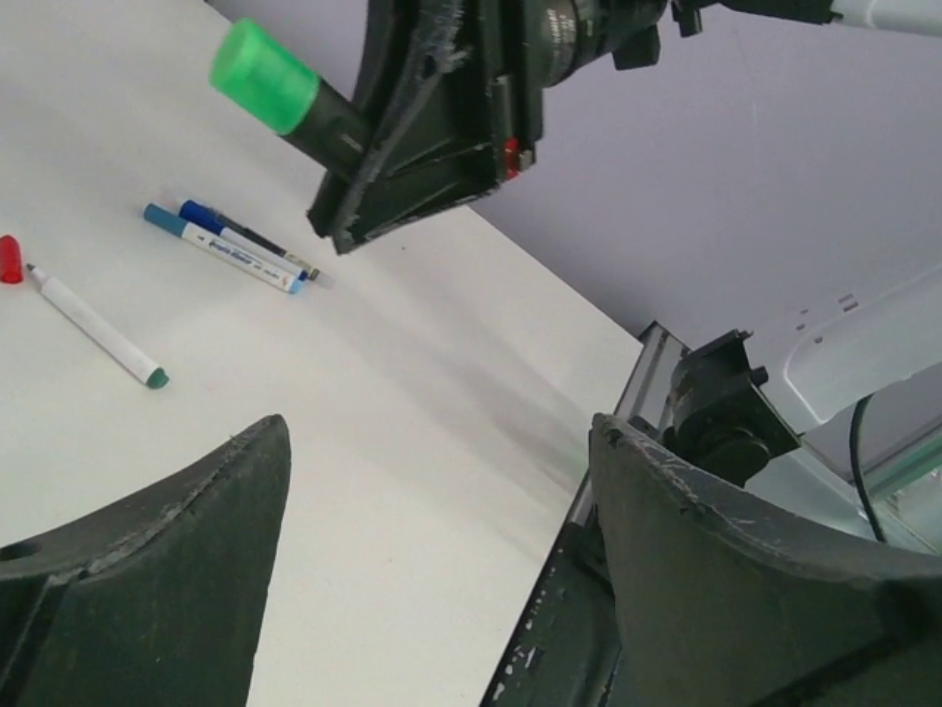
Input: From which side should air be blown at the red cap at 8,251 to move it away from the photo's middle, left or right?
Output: Right.
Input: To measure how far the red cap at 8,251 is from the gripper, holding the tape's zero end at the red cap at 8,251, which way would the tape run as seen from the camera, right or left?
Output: Right.
